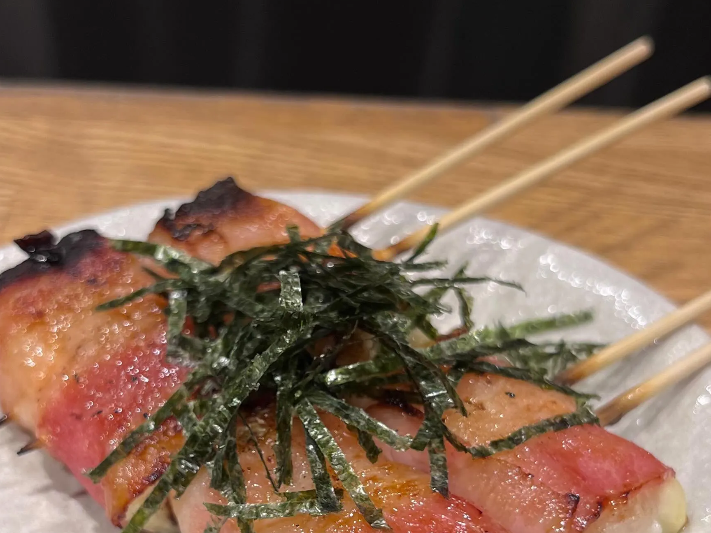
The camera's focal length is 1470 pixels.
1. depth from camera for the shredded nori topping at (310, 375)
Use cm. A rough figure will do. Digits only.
24
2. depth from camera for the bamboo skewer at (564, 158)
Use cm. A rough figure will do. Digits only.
29
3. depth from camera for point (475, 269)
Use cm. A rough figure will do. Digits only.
30
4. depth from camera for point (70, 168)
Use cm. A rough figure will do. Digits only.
37
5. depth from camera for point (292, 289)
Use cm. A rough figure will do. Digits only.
24
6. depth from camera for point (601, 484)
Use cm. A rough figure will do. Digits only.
22
